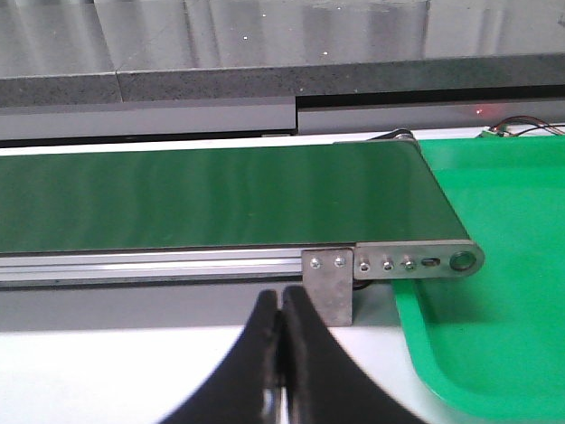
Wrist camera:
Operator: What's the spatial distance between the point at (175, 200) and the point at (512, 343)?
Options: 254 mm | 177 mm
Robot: 254 mm
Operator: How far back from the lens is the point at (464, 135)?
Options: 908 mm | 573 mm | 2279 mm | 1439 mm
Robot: 573 mm
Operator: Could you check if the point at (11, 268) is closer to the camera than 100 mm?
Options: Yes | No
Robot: No
